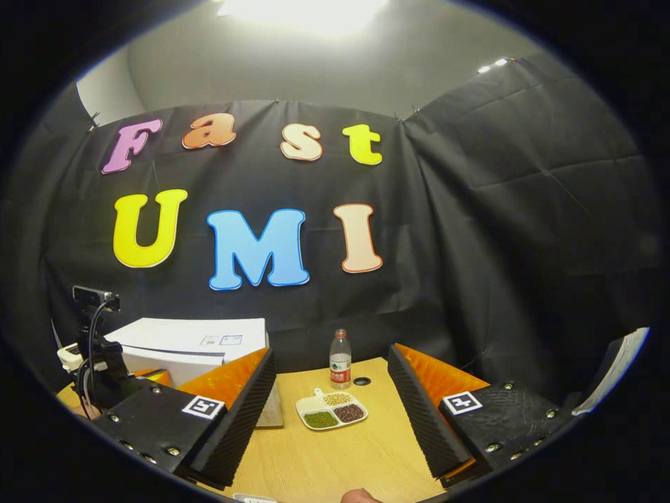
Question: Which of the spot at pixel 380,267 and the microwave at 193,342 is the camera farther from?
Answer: the spot at pixel 380,267

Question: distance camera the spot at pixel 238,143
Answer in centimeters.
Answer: about 74.9 centimeters

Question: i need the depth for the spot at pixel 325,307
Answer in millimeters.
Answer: about 763 millimeters

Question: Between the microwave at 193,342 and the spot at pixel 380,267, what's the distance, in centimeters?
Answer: about 70.0 centimeters

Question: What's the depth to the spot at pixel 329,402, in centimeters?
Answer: about 44.9 centimeters

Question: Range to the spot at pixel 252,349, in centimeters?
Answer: about 37.3 centimeters

